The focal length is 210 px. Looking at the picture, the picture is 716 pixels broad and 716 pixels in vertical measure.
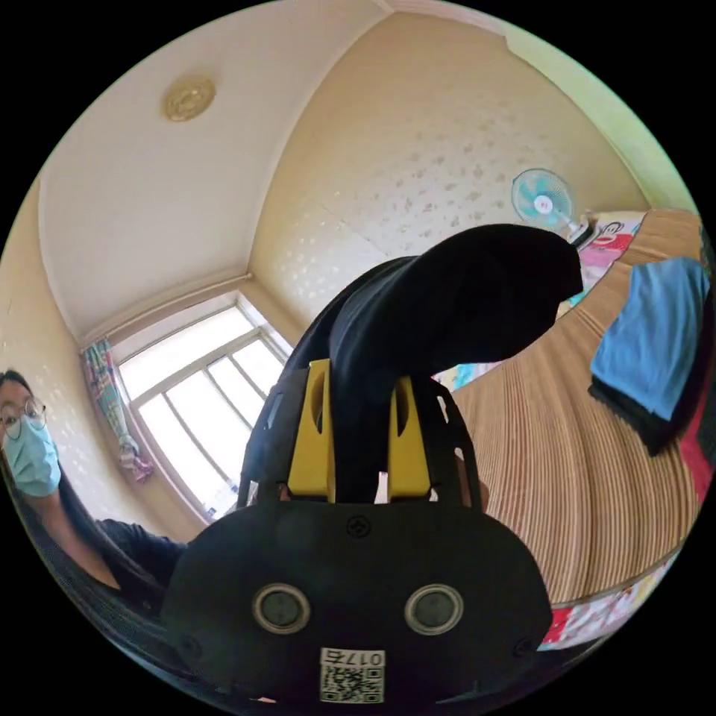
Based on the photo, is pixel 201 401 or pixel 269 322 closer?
pixel 201 401

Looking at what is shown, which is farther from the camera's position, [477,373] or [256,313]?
[256,313]

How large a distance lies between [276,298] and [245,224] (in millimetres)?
964

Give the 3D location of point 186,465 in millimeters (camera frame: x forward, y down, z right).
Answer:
(1245, 802, -1417)

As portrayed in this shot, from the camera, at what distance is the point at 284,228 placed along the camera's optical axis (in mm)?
1831

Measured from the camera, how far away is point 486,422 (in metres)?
0.637

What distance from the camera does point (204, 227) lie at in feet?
4.635

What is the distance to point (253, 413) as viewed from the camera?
1.795 meters

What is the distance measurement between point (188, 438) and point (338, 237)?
2.194 meters

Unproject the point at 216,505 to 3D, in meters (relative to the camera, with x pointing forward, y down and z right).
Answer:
(1.201, 1.087, -1.125)

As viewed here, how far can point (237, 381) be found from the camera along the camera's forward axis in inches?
73.94

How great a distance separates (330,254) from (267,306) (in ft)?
3.381

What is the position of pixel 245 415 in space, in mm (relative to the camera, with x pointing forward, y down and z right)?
(1747, 450, -1067)

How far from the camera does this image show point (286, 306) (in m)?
2.350

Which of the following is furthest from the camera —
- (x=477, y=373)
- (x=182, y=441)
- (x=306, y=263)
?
(x=306, y=263)

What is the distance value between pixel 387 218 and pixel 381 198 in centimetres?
17.9

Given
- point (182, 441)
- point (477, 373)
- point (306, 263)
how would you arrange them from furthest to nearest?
point (306, 263) → point (182, 441) → point (477, 373)

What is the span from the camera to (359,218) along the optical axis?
1.510 meters

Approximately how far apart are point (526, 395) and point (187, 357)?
99.73 inches

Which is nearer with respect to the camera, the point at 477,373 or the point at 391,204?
the point at 477,373

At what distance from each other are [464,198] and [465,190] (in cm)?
6.5

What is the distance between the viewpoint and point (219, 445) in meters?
1.490

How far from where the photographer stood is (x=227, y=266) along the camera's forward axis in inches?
79.97
